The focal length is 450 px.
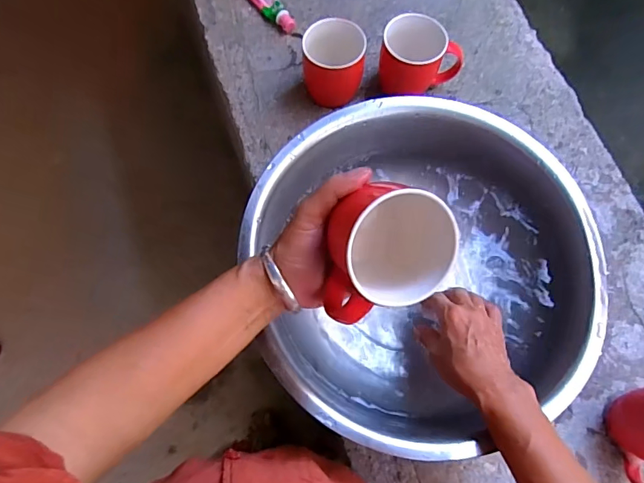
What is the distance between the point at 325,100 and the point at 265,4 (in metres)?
0.197

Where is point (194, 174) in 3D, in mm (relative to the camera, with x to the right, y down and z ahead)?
(-529, -275, 1905)

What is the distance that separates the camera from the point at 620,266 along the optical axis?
566 millimetres

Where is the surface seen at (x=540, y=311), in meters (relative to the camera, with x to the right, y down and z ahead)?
(0.233, 0.075, 0.474)

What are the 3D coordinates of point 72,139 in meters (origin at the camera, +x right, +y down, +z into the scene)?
(-0.933, -0.378, 1.734)

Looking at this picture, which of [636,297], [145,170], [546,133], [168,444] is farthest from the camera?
[145,170]

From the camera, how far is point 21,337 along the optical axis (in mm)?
1435

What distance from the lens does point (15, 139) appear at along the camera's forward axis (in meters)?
1.696

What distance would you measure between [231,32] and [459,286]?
0.498m

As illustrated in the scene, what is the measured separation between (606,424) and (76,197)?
1.716m

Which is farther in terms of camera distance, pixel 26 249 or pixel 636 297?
pixel 26 249

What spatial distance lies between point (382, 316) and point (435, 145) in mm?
209

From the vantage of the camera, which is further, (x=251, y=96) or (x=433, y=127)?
(x=251, y=96)

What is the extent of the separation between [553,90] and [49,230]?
1600mm

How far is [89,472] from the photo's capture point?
0.902 ft

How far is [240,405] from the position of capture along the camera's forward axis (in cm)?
122.5

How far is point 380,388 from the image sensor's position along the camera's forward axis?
476 mm

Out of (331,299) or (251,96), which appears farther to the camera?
(251,96)

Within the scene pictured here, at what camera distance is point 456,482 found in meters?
0.473

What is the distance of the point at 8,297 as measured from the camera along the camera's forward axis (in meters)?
1.428

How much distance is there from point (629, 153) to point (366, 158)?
53.84 inches

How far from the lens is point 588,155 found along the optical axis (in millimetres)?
622

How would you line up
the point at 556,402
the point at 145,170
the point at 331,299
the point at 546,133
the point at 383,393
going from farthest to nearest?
the point at 145,170 → the point at 546,133 → the point at 383,393 → the point at 556,402 → the point at 331,299
